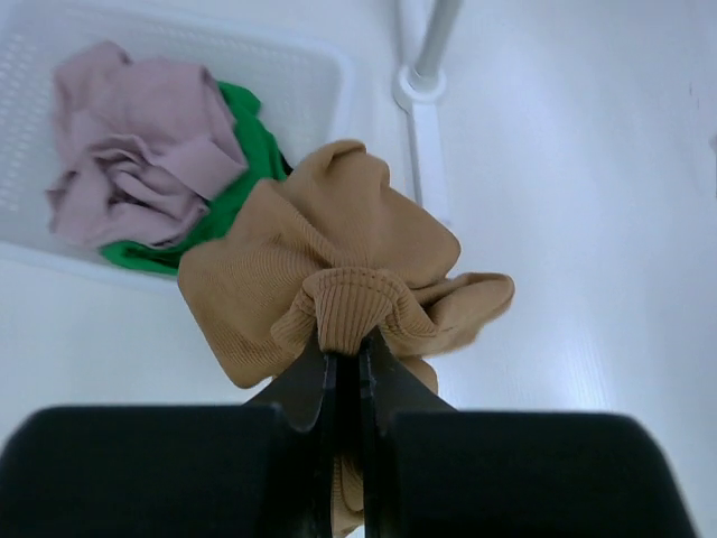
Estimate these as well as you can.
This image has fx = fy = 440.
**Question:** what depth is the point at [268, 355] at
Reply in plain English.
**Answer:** Looks like 6.2 inches.

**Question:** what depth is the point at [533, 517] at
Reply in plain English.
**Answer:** Looks like 1.2 inches.

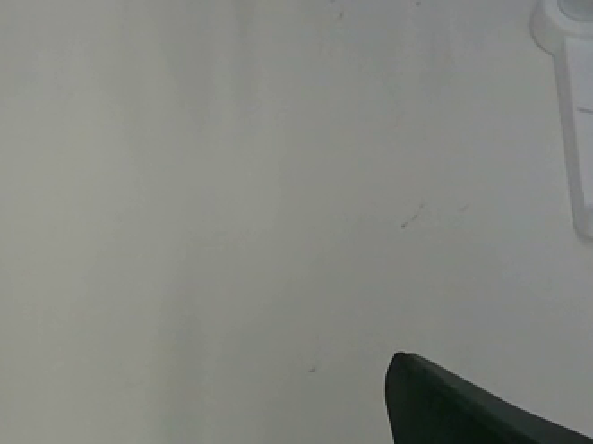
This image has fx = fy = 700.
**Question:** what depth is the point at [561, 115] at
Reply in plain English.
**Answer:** Looks like 21.3 inches.

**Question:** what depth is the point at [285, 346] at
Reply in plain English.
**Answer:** Looks like 18.2 inches.

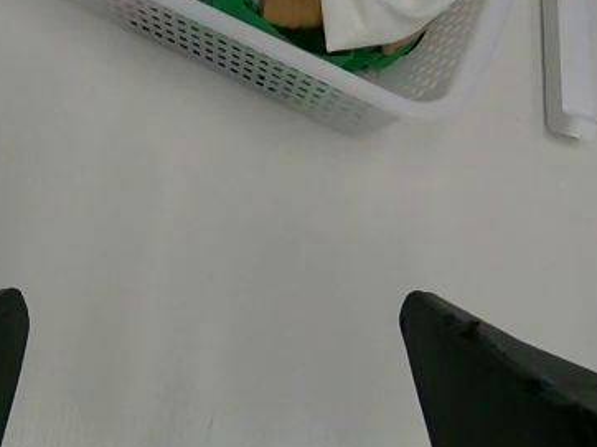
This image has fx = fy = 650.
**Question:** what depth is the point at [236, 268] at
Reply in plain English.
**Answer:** Looks like 17.2 inches.

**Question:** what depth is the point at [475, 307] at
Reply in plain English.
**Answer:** Looks like 18.5 inches.

